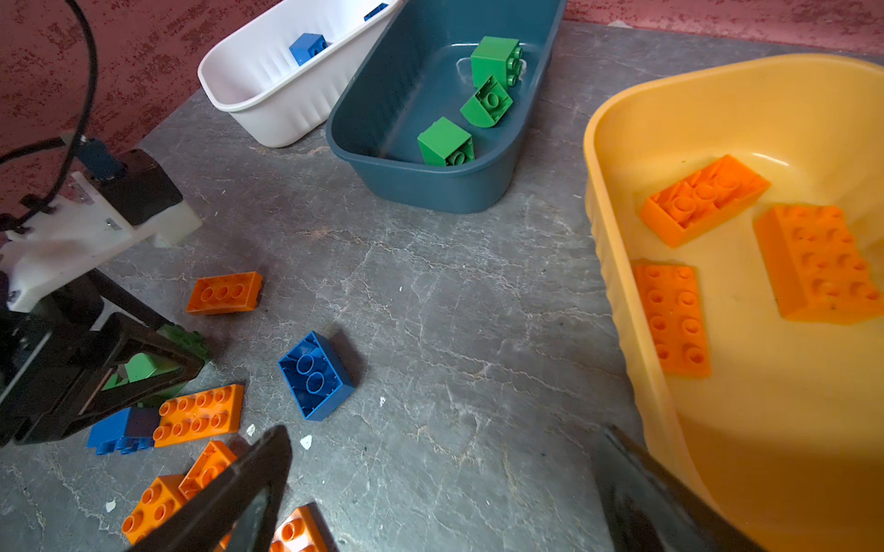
If the blue brick at <314, 374> were pushed toward the right edge of the photo, would it get horizontally farther from the orange plastic brick at <704, 200>?
Answer:
no
If the blue brick at <314, 374> were nudged slightly rightward in the image, would it get farther sideways from the orange plastic brick at <704, 200>?
Answer:
no
If y coordinates were measured upward from the bottom edge of the photo, which of the blue brick at <314, 374> or the orange plastic brick at <704, 200> would have the smaller y?
Answer:
the blue brick
